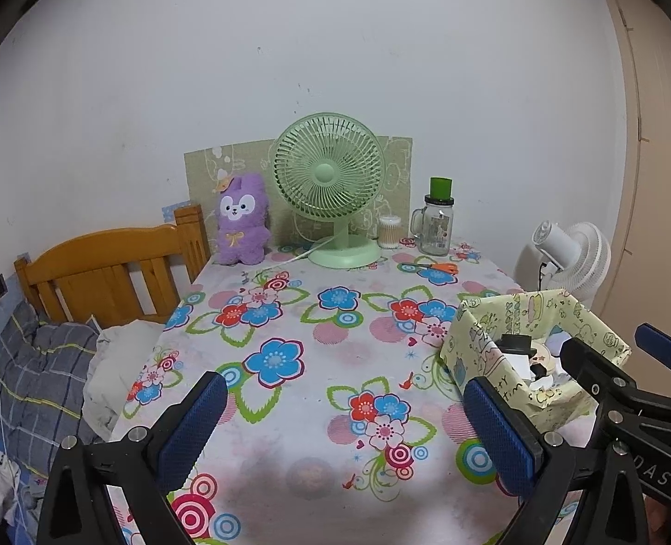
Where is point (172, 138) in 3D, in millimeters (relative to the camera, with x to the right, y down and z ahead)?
(-425, -358, 596)

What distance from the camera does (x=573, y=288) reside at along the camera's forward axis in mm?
617

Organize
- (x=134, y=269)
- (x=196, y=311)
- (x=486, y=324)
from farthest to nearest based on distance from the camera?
(x=134, y=269) → (x=196, y=311) → (x=486, y=324)

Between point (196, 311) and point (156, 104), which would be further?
point (156, 104)

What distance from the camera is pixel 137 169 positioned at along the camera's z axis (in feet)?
2.003

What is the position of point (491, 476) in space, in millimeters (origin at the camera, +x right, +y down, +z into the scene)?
(150, 193, 189)

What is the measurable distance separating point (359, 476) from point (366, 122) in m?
0.713

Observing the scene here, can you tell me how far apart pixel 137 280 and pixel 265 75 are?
0.689 m

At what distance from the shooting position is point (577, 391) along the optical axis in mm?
166

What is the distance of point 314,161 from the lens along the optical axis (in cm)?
48.0

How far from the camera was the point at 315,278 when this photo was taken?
22.55 inches

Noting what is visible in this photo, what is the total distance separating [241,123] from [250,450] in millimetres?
681

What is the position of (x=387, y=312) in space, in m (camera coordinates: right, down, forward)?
(0.085, 0.065, 0.456)

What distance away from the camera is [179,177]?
64.4 centimetres

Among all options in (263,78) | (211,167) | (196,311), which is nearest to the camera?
(196,311)

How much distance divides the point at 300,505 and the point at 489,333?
29.1cm

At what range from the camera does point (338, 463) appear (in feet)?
0.750

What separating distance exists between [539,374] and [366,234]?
582mm

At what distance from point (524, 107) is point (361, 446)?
0.966 meters

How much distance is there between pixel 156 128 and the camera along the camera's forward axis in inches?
22.56

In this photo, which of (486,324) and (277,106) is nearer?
(486,324)

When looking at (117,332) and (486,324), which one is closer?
(486,324)

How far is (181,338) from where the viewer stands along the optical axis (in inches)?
16.07
